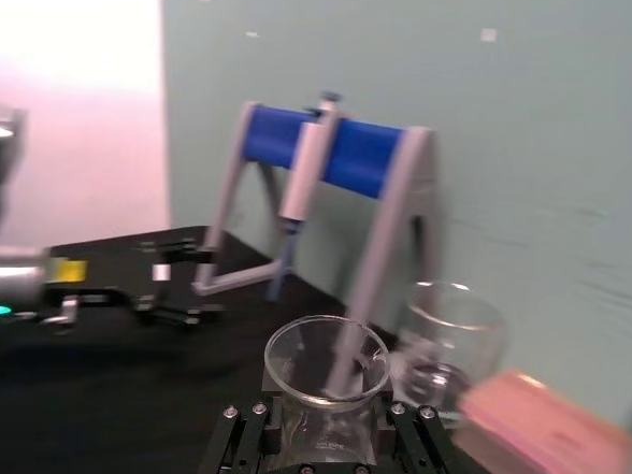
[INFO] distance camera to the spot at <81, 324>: 50.7 cm
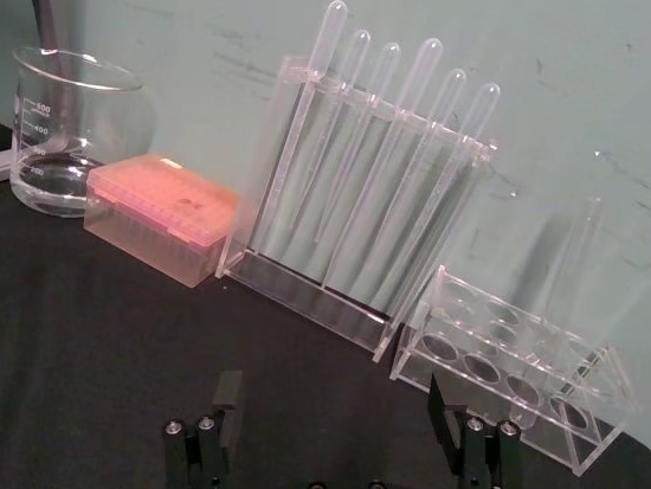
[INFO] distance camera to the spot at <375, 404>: 33.5 cm
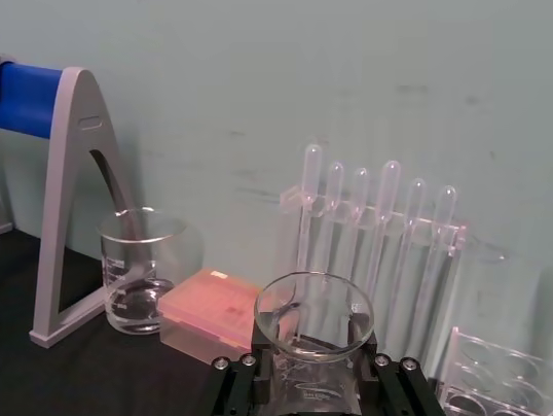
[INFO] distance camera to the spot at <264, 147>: 42.4 cm
